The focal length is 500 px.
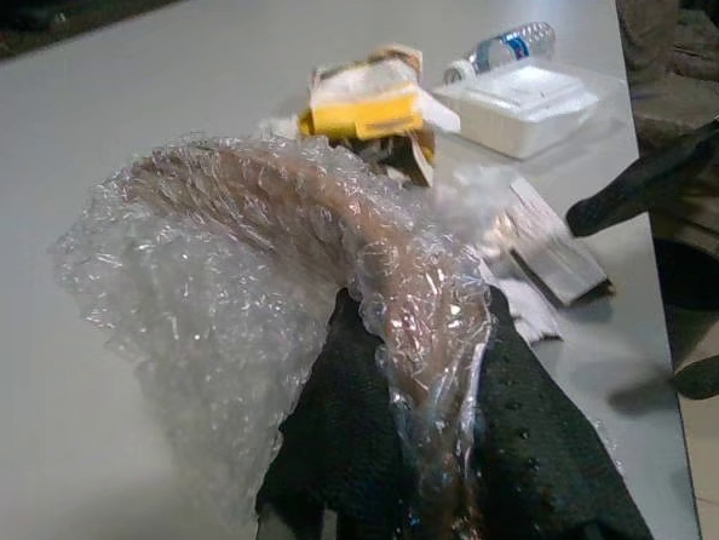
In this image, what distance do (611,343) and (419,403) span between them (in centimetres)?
22.0

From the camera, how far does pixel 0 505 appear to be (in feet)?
0.627

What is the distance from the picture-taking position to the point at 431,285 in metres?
0.071

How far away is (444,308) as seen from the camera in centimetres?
6.9

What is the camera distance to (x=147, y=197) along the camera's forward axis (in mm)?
110

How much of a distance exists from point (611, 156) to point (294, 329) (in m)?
0.372

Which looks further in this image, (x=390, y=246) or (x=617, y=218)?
(x=617, y=218)

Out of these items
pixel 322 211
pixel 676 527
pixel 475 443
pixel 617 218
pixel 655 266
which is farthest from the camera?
pixel 655 266

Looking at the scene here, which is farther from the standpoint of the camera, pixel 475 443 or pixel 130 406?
pixel 130 406

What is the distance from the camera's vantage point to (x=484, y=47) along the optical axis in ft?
1.638

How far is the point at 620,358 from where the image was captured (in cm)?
23.7

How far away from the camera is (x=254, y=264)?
11.2 cm

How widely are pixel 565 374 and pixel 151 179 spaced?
20.0cm

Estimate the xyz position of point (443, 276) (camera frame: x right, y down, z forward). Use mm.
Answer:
(12, 1, 73)

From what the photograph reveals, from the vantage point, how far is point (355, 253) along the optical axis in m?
0.080

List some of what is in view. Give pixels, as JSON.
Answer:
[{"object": "film", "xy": [281, 287]}]

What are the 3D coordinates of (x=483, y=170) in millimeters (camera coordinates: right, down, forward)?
(71, -57, 284)

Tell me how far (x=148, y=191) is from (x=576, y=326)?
0.726ft
